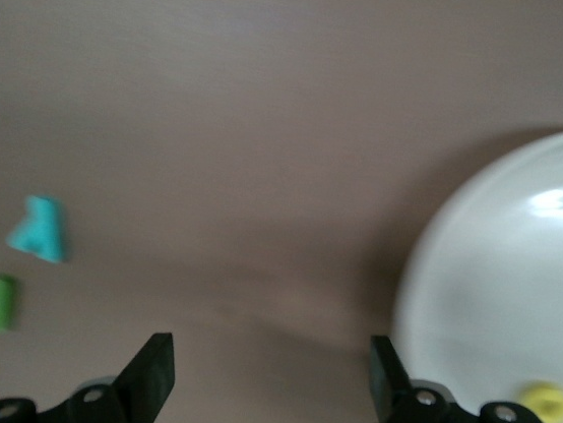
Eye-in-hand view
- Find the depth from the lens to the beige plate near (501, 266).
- about 20.6 centimeters
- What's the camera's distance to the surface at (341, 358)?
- about 22.8 centimeters
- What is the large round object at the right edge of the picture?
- A plate or shallow bowl
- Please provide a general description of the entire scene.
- A pale, shiny plate or shallow bowl sits at the right on a plain brownish surface, with a yellow object partly visible at its lower edge. A light blue piece shaped like the letter A and part of a green object lie at the left. Two black gripper fingers extend into view from the bottom.
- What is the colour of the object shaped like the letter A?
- The object shaped like the letter A is light blue.
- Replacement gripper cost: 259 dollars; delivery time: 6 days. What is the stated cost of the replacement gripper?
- 259 dollars
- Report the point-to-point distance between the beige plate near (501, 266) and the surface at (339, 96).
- about 12.6 centimeters
